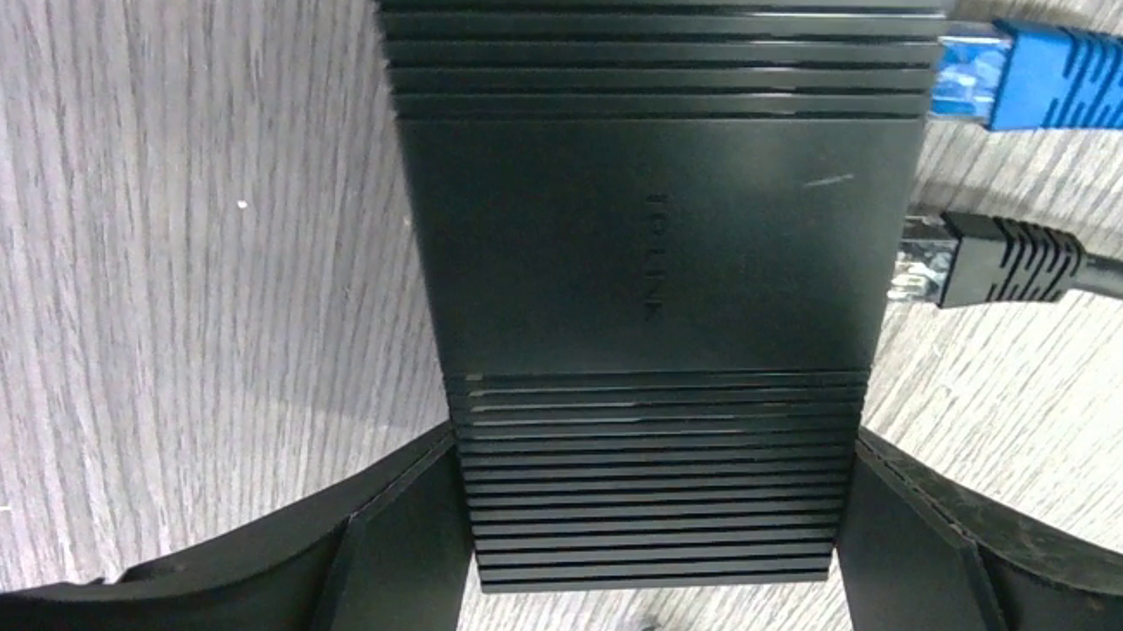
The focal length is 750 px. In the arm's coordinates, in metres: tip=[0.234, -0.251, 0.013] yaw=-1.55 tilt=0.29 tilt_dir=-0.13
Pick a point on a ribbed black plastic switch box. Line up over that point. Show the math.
Ribbed black plastic switch box: pixel (659, 76)
Going straight down, the gripper lands at: (650, 430)
Error right in the picture ≈ 0.001 m
Error up in the picture ≈ 0.075 m
Picture right, in the arm's axes = (cos(yaw), sin(yaw)) = (cos(-1.55), sin(-1.55)) = (0.021, -1.000)
Picture up, in the arm's axes = (-sin(yaw), cos(yaw)) = (1.000, 0.021)
Move = error right · picture right + error up · picture up = 0.001 · (0.021, -1.000) + 0.075 · (1.000, 0.021) = (0.075, 0.001) m
Goal = tip + move = (0.234, -0.251) + (0.075, 0.001) = (0.309, -0.250) m
Distance to move = √(0.075² + 0.001²) = 0.075 m
Lined up before the move (within 0.02 m)? 0.075 ≥ 0.02, so no
